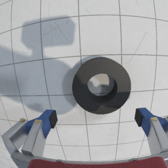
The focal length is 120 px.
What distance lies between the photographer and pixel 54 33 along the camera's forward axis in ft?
0.40

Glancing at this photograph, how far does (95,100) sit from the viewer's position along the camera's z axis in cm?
12.5

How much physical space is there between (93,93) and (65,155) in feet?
0.44

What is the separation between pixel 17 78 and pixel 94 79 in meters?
0.10

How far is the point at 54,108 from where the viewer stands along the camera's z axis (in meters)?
0.15

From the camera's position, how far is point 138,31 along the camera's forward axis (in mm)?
112

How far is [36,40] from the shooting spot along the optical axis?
0.12 m

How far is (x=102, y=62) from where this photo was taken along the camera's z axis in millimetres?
108

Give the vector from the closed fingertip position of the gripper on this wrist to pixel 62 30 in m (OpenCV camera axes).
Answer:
(-0.036, -0.089, 0.015)

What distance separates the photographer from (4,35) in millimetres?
124

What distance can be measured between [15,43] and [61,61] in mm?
69

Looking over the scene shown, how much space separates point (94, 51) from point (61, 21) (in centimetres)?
5.1

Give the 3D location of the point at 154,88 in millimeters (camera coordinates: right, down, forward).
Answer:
(92, 5, 131)

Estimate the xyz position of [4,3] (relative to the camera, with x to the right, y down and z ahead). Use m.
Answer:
(-0.118, -0.114, 0.109)

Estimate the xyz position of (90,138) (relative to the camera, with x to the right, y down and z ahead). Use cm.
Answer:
(0.8, 8.3, 16.2)

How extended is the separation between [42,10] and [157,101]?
0.19 meters

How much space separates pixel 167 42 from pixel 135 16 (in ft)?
0.17

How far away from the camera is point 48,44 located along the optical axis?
0.12m

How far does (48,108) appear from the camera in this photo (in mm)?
151
